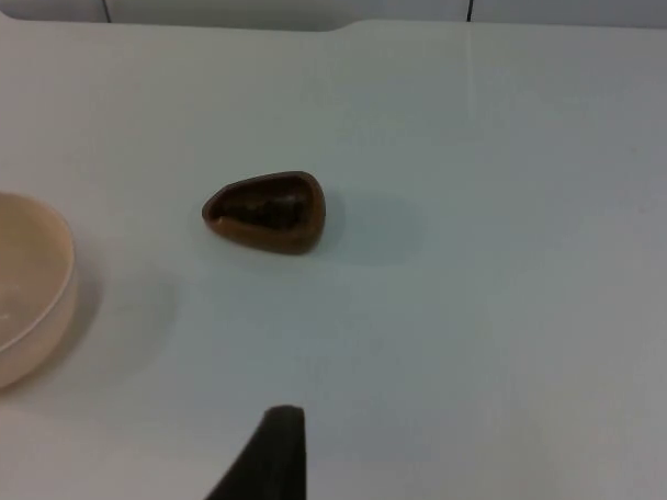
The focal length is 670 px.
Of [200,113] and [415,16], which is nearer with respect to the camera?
[200,113]

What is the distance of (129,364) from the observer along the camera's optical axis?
44.4 centimetres

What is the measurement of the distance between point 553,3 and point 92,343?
0.57 metres

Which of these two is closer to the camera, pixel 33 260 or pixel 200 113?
pixel 33 260

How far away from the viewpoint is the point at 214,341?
456 mm

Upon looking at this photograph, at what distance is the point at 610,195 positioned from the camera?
549 millimetres

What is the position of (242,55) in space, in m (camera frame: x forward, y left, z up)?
(0.689, 0.092, 0.198)

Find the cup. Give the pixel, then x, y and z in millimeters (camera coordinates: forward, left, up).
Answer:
(267,213), at (523, 52, 29)

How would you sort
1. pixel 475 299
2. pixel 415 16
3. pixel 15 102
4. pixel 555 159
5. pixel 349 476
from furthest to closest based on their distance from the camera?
pixel 415 16 > pixel 15 102 > pixel 555 159 > pixel 475 299 > pixel 349 476

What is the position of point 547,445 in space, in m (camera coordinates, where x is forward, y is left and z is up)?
(0.404, -0.130, -0.119)

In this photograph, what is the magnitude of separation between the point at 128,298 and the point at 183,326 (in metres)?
0.05

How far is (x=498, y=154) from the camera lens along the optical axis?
0.58m

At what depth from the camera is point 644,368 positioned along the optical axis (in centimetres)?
43.9

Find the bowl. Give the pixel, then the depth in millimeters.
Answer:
[22, 290], 487 millimeters

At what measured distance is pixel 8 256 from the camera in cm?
48.8

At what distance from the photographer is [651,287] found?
1.589ft

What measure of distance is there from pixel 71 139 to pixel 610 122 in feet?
1.58

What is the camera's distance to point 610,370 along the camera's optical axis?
0.44m

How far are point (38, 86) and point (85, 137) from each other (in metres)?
0.10
